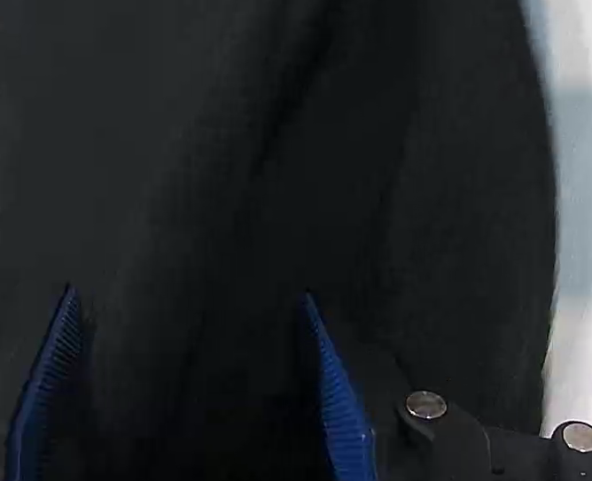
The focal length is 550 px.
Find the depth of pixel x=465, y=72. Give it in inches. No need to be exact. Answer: 5 in.
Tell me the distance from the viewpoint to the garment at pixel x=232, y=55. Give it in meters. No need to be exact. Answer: 0.14 m.
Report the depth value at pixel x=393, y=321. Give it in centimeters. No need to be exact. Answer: 13 cm.
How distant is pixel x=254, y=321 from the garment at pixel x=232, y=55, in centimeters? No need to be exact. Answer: 7 cm.
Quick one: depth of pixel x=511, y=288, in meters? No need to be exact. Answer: 0.12 m.
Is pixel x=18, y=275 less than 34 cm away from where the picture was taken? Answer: Yes.
